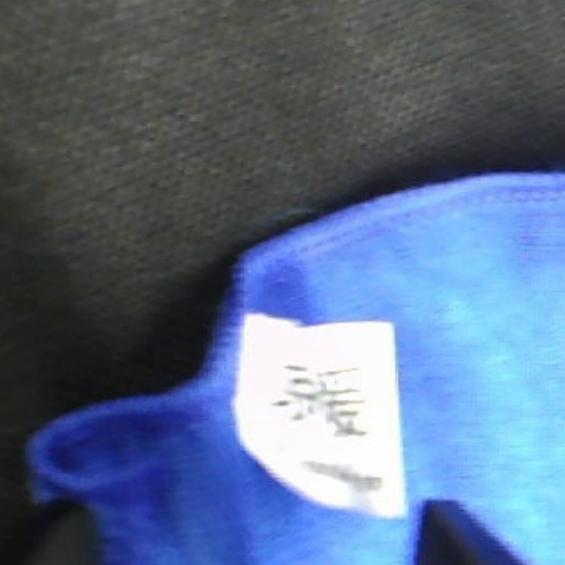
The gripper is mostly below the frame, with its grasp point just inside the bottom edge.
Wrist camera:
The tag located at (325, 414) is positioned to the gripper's right.
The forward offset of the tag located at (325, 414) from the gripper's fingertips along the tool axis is 0.012 meters.
